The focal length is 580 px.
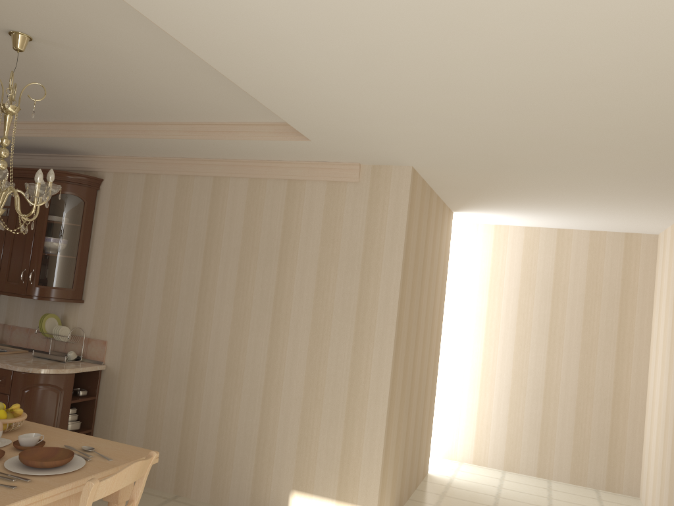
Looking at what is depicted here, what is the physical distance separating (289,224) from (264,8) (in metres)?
2.35

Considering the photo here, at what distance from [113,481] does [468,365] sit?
4.52 m

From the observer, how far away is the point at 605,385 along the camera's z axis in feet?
18.6

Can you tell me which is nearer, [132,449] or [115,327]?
[132,449]

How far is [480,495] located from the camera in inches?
198

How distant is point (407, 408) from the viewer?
173 inches

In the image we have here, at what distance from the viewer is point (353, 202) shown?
4.05m

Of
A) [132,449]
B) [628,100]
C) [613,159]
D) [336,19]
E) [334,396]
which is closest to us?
[336,19]

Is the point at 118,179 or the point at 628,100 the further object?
the point at 118,179

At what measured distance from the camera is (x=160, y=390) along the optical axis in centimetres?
441

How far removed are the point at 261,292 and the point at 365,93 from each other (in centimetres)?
199

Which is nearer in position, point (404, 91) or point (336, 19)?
point (336, 19)

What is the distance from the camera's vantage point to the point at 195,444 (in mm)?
4265

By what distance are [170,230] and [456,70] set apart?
292 cm

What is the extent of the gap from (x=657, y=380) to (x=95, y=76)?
5.01 metres

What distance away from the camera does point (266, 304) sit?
419 cm

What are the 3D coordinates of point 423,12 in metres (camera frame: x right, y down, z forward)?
(0.27, -0.76, 1.84)

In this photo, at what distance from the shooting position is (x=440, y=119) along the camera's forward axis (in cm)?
288

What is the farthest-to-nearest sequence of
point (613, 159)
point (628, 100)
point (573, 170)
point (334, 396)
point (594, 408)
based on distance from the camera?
1. point (594, 408)
2. point (334, 396)
3. point (573, 170)
4. point (613, 159)
5. point (628, 100)

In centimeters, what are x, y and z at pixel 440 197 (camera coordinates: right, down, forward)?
(88, -47, 496)

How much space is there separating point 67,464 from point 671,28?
2.70 metres

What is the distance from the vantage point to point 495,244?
616 centimetres

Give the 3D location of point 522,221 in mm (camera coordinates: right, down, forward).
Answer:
(1825, -314, 5748)
